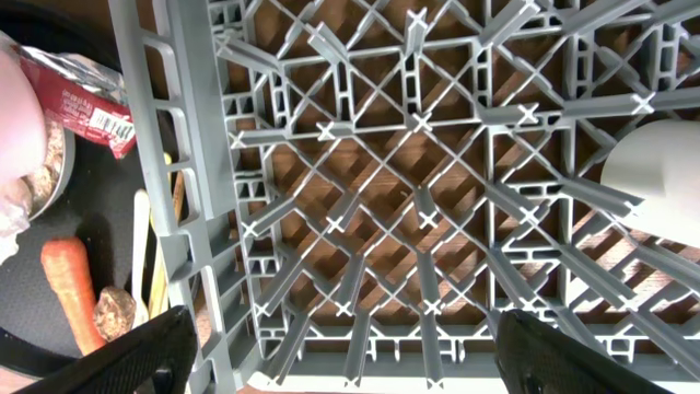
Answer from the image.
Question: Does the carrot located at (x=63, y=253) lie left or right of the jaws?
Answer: left

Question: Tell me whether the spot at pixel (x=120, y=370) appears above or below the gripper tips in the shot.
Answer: below

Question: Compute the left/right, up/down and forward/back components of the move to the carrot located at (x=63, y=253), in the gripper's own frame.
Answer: 0.256 meters to the left, 0.107 meters down, 0.193 meters forward

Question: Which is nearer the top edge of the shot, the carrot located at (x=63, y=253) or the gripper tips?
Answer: the carrot located at (x=63, y=253)

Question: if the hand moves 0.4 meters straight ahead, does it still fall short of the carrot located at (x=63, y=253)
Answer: no

